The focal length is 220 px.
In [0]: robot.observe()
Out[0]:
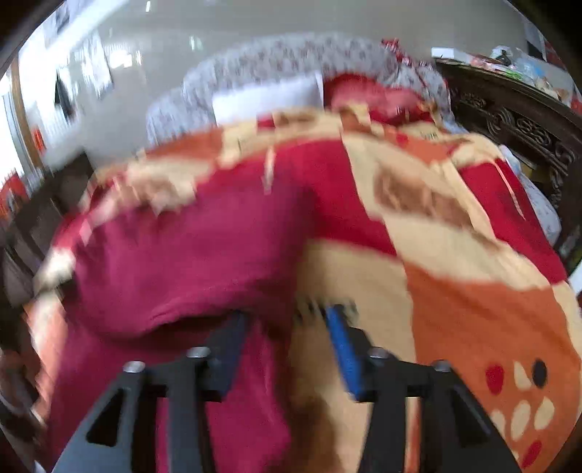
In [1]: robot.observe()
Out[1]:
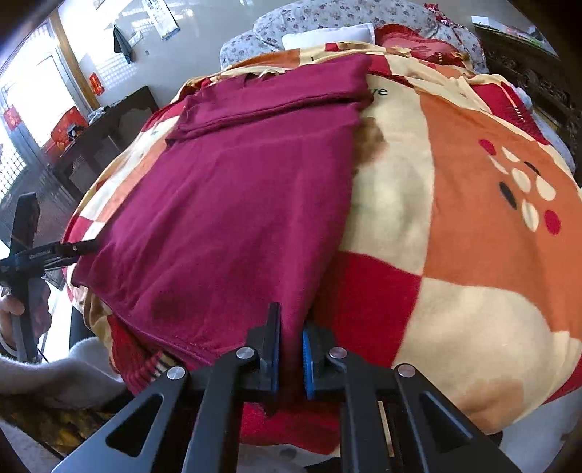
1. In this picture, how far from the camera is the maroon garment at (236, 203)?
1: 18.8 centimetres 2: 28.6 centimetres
1: 18.8 centimetres
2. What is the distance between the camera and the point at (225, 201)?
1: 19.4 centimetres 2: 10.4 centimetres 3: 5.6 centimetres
1: 19.4 centimetres
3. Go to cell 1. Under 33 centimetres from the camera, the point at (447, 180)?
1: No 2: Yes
2: Yes
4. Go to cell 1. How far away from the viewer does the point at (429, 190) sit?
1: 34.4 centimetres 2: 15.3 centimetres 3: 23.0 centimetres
2: 15.3 centimetres
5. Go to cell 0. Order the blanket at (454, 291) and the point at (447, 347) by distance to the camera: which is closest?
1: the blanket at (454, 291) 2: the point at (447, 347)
2: the point at (447, 347)
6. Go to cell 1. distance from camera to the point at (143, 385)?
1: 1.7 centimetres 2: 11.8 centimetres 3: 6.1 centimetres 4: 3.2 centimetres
2: 11.8 centimetres
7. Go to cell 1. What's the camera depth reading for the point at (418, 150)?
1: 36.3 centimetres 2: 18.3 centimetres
2: 18.3 centimetres
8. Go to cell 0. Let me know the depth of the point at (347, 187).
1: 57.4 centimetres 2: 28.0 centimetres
2: 28.0 centimetres
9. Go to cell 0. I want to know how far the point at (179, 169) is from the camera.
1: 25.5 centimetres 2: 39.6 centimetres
2: 39.6 centimetres
